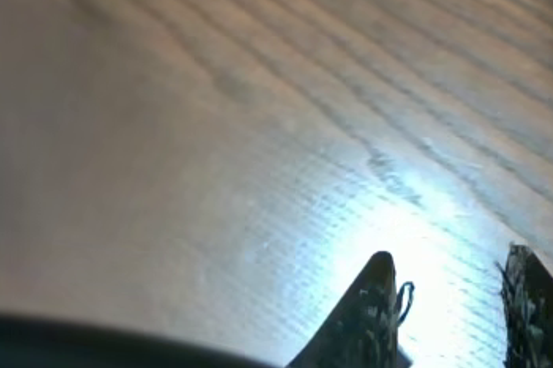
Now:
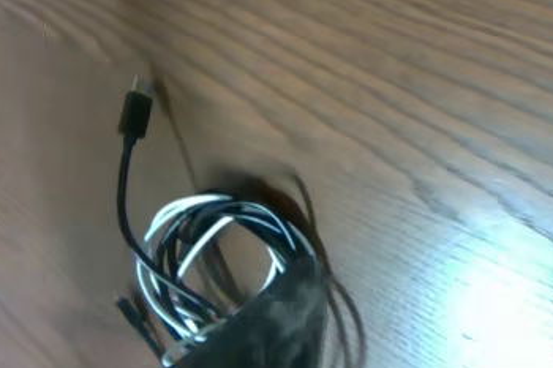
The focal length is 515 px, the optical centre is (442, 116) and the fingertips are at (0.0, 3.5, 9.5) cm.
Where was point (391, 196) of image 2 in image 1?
[340, 168]
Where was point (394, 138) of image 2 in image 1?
[354, 99]
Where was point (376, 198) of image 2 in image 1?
[322, 168]
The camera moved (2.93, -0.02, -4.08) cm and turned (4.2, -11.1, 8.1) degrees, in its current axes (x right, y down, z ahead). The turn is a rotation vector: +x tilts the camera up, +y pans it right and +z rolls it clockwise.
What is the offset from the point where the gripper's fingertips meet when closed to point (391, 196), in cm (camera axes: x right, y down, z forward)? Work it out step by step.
In image 1: (340, 168)
Lens distortion: small
With the camera's turn undone = (340, 168) rotated by (-4.2, 11.1, -8.1) degrees = (451, 212)
Shift in x = 451 - 391 = 60 px
Pixels from centre = 451 - 442 = 9 px
Depth = (focal length * move right - pixels from centre * move ahead) / shift = (515 * 2.93 - 9 * (-4.08)) / 60 = (1508.95 - (-36.72)) / 60 = 1545.67 / 60 = 25.8 cm
Right of the camera = (x - centre x) * depth / focal length = (391 - 442) * 25.8 / 515 = -2.6 cm
Down from the camera = (y - centre y) * depth / focal length = (196 - 116) * 25.8 / 515 = 4.0 cm
Offset = (right, down, depth) - fingertips = (-2.6, 4.0, 25.8) - (0.0, 3.5, 9.5) = (-2.6, 0.5, 16.3) cm
Between the fingers? no
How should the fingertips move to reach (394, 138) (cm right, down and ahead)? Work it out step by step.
In image 1: (354, 99)
Lens distortion: small
With the camera's turn undone = (354, 99) rotated by (-4.2, 11.1, -8.1) degrees = (455, 142)
Shift in x = 455 - 394 = 61 px
Pixels from centre = 455 - 442 = 13 px
Depth = (focal length * move right - pixels from centre * move ahead) / shift = (515 * 2.93 - 13 * (-4.08)) / 61 = (1508.95 - (-53.04)) / 61 = 1561.99 / 61 = 25.6 cm
Right of the camera = (x - centre x) * depth / focal length = (394 - 442) * 25.6 / 515 = -2.4 cm
Down from the camera = (y - centre y) * depth / focal length = (138 - 116) * 25.6 / 515 = 1.1 cm
Offset = (right, down, depth) - fingertips = (-2.4, 1.1, 25.6) - (0.0, 3.5, 9.5) = (-2.4, -2.4, 16.1) cm
Between the fingers? no
